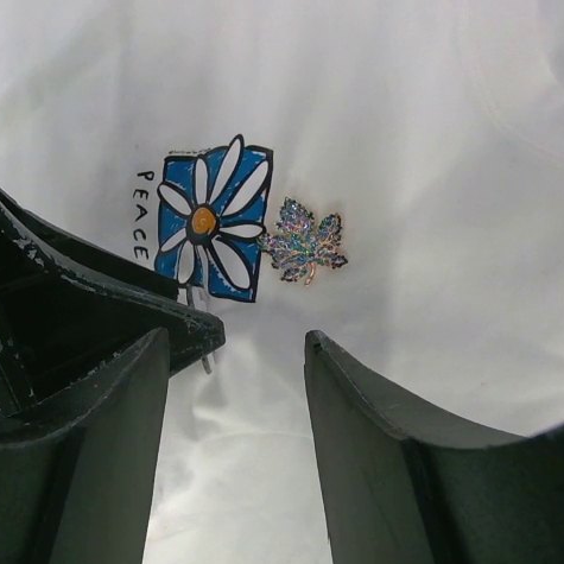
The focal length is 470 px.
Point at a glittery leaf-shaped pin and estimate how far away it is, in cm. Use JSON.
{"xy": [303, 246], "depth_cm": 21.7}
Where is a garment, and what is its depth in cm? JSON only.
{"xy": [425, 121], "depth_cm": 19.8}
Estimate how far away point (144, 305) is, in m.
0.163
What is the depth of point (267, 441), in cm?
22.4
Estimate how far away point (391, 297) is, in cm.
20.2
